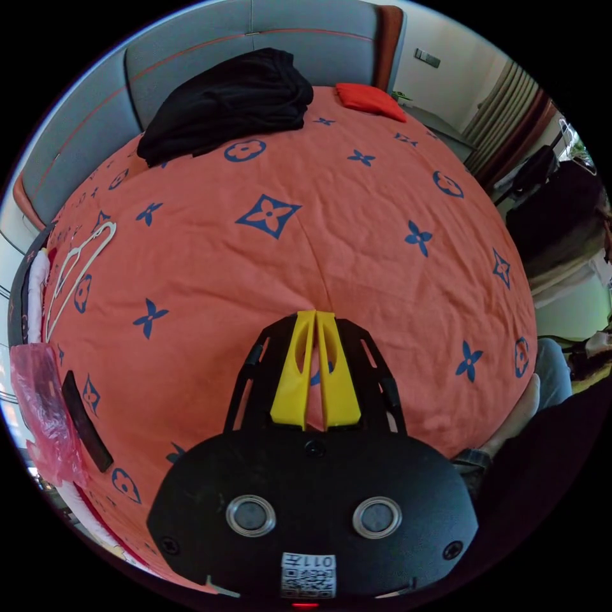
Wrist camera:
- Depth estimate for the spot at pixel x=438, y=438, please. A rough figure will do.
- 14 cm
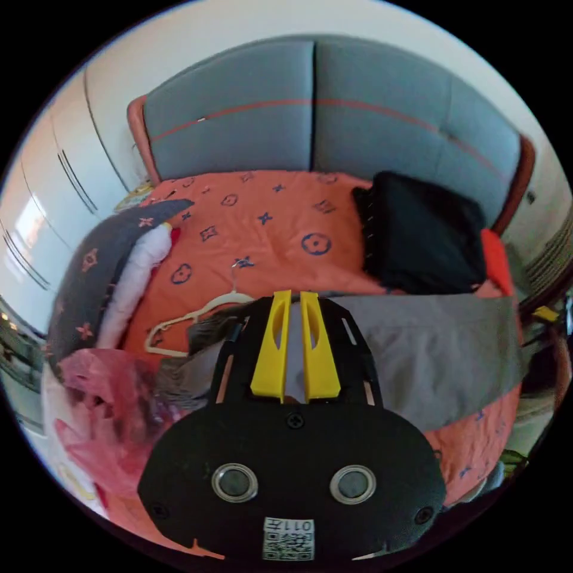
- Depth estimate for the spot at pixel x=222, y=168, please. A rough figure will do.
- 64 cm
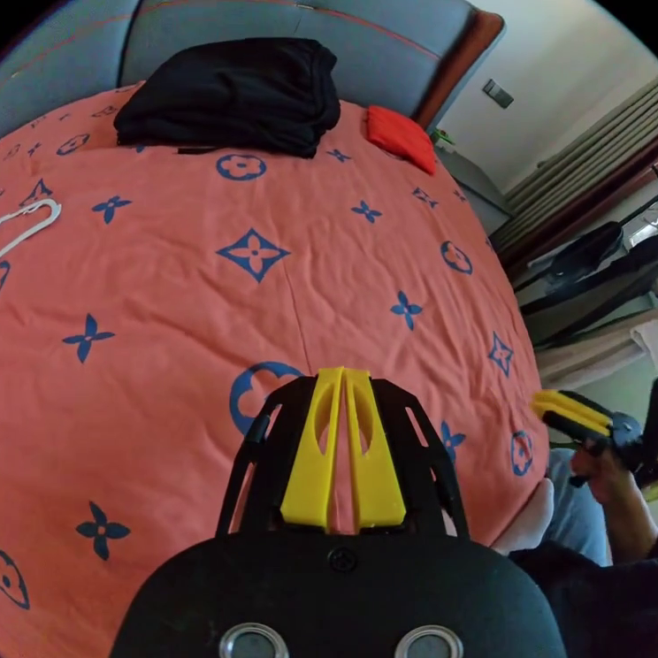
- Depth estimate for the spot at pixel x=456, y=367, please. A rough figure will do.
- 29 cm
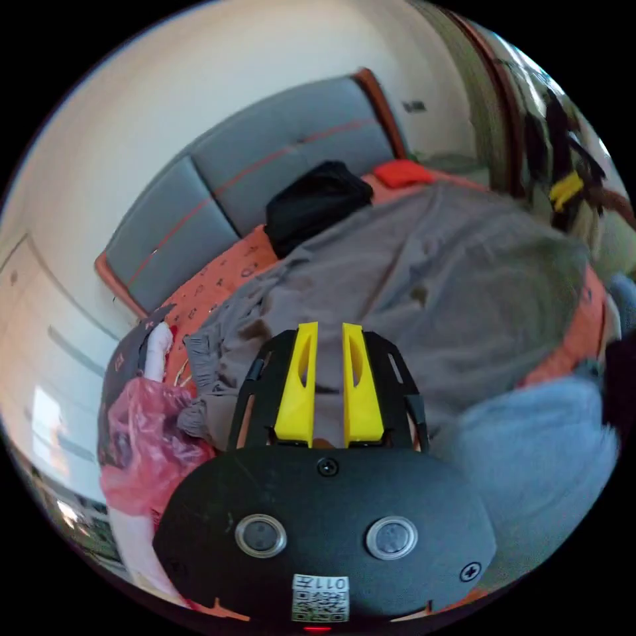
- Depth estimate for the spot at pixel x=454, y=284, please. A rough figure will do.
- 29 cm
